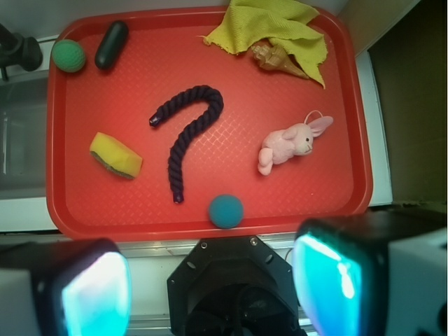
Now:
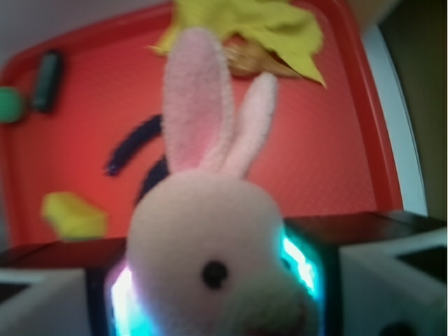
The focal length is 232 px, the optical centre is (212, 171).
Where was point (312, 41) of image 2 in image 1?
[319, 55]
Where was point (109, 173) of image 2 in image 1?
[151, 124]
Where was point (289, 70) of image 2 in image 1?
[301, 71]
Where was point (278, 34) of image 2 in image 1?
[297, 45]
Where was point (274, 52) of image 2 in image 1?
[293, 57]
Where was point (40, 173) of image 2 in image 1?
[88, 118]
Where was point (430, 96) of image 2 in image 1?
[400, 105]
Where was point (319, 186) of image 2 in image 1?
[313, 160]
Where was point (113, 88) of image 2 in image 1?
[164, 61]
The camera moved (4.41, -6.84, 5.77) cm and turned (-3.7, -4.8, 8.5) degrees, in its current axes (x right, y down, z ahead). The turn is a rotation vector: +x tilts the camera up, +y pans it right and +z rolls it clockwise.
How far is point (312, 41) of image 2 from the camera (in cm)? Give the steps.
Same point in image 1: (319, 55)
Lens distortion: too large to triangulate
Estimated depth ≈ 22.2 cm
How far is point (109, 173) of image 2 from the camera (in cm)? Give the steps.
Same point in image 1: (151, 124)
Lens distortion: small
Without the rotation = (151, 124) rotated by (3.7, 4.8, -8.5) degrees = (163, 117)
Parallax in y = 117 - 173 = -56 px
Pixels from centre = 117 - 171 = -54 px
Depth = (focal length · move down - pixels from centre · move ahead) / parallax = (232 · (-6.84) - (-54) · 5.77) / (-56) = (-1586.88 - (-311.58)) / (-56) = -1275.3 / (-56) = 22.8 cm
